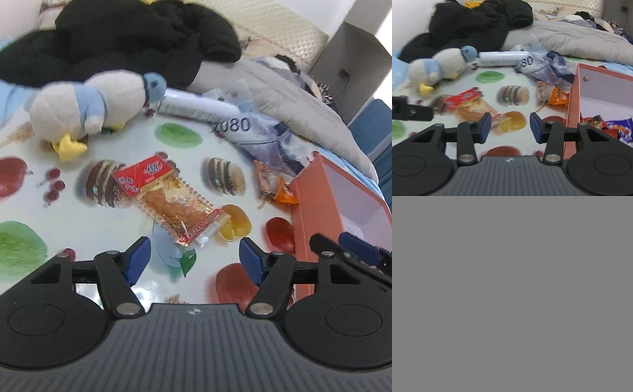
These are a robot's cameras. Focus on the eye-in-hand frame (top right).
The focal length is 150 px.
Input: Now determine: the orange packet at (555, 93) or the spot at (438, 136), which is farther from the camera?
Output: The orange packet at (555, 93).
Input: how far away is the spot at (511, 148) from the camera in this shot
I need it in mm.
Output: 319 millimeters.
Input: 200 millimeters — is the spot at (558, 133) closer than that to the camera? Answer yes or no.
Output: Yes.
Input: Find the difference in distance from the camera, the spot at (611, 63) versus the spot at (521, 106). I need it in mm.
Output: 211 millimeters.
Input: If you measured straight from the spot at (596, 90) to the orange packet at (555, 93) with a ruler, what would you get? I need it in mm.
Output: 147 millimeters.
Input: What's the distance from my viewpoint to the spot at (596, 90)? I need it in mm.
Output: 422 millimeters.
